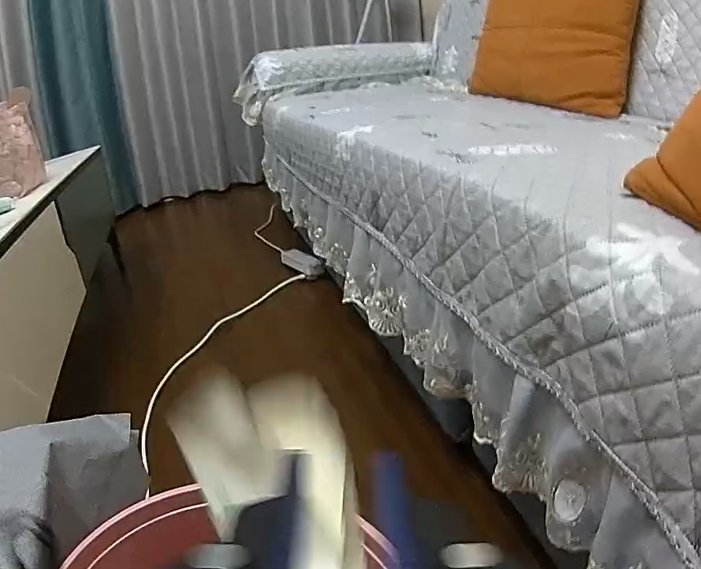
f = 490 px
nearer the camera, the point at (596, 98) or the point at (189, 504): point at (189, 504)
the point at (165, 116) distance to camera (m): 1.94
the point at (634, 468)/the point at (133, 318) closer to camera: point at (634, 468)
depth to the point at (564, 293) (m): 0.34
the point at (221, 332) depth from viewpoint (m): 1.04
